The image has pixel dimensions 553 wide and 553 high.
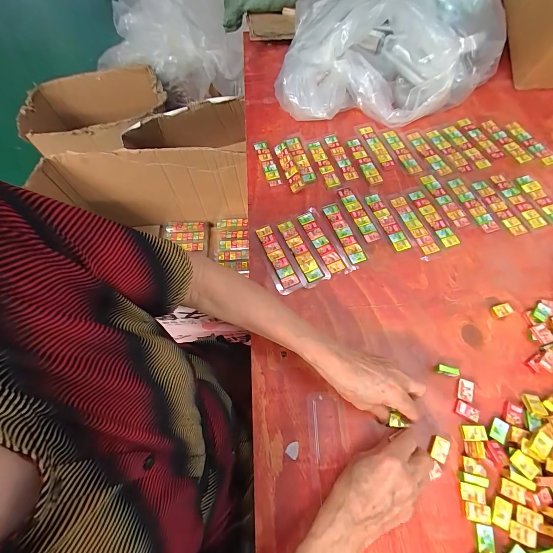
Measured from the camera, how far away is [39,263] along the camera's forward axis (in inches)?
7.61

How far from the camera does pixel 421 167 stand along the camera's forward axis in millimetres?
542

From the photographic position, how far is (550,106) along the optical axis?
0.608 meters

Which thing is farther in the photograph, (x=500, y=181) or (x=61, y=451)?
(x=500, y=181)

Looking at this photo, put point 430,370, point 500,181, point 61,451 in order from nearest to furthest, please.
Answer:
point 61,451 → point 430,370 → point 500,181

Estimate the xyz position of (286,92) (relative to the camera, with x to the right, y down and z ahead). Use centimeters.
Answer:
(1.9, -36.1, 56.6)

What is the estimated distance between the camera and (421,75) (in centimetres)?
56.7

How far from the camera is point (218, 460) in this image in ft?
1.231

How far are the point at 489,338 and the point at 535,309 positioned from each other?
0.251 ft

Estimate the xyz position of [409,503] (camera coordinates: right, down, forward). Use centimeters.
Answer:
(13.0, 22.2, 28.3)

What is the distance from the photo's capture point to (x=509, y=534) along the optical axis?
0.305 meters

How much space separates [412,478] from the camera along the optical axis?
0.944ft

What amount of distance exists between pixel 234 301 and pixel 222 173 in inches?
20.69

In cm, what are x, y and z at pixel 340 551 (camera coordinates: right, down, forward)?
(5.7, 24.6, 25.8)

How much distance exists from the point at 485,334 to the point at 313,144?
1.452 feet

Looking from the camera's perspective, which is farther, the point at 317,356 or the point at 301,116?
the point at 301,116

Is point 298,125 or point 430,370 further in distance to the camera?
point 298,125

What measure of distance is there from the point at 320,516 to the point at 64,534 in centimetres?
20.9

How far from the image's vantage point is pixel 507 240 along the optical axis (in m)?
0.469

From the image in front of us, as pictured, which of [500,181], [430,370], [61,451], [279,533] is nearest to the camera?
[61,451]

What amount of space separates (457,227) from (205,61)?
137.2 cm

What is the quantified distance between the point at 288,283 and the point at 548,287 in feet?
1.265

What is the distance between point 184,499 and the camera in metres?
0.304
